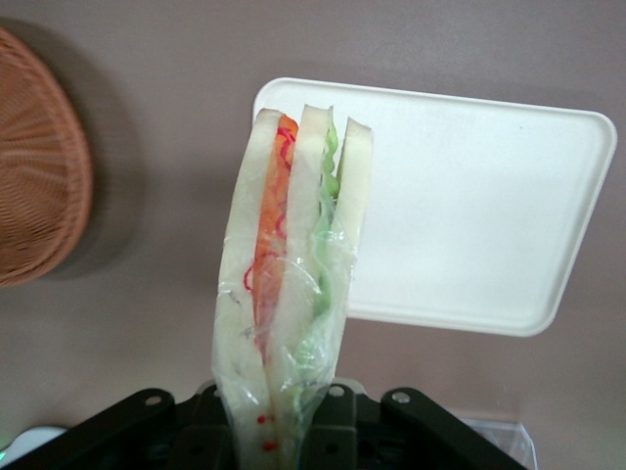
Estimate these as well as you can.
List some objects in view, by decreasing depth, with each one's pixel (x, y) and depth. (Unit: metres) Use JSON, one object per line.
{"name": "white rectangular tray", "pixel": [479, 211], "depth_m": 0.429}
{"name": "brown wicker basket", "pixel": [46, 178], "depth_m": 0.428}

